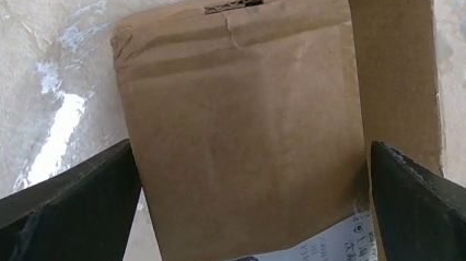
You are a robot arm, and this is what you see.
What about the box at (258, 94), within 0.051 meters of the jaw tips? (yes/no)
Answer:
yes
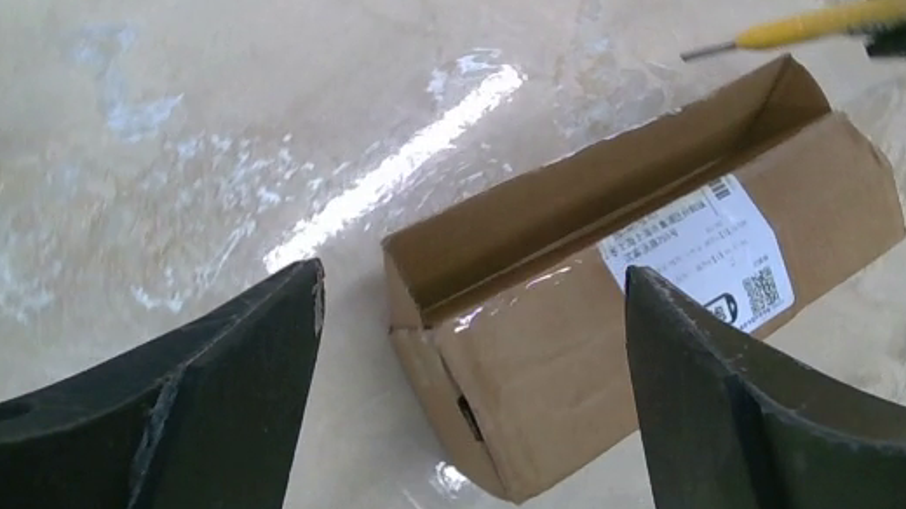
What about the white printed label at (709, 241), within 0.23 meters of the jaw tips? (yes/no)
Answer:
yes
